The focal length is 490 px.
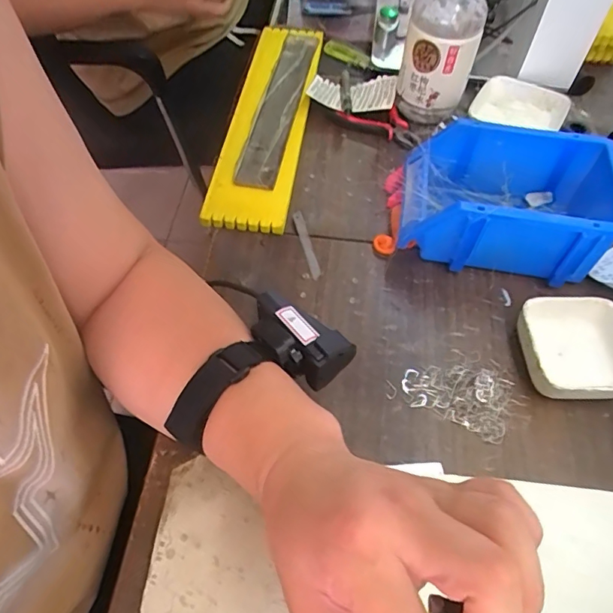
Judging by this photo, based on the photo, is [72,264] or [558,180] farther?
[558,180]

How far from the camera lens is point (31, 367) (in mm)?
289

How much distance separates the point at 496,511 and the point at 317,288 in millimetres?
275

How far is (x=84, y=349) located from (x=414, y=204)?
11.59 inches

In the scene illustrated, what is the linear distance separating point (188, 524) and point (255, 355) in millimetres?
124

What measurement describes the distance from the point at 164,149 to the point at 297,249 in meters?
0.67

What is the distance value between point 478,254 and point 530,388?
123mm

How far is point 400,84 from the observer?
22.00 inches

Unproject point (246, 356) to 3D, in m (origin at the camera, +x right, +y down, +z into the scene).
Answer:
(-0.039, 0.032, 0.315)

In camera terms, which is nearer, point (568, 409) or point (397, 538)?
point (397, 538)

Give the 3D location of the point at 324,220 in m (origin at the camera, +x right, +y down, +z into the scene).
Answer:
(0.018, -0.087, 0.493)

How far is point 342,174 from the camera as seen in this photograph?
53.3cm

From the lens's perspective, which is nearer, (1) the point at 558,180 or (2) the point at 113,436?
(2) the point at 113,436

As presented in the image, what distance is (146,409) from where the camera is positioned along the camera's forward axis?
0.33m

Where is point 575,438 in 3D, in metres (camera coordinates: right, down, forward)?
(0.204, 0.100, 0.372)

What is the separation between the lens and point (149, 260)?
36.2 centimetres

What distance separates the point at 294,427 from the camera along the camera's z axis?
276 mm

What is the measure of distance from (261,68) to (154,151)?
1.553 feet

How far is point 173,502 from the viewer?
0.33 metres

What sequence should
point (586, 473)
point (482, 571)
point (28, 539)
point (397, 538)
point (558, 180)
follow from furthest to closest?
point (558, 180)
point (586, 473)
point (28, 539)
point (397, 538)
point (482, 571)

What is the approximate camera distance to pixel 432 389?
1.281 feet

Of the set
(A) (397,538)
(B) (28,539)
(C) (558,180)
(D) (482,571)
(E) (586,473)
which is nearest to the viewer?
(D) (482,571)

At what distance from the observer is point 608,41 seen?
2.159ft
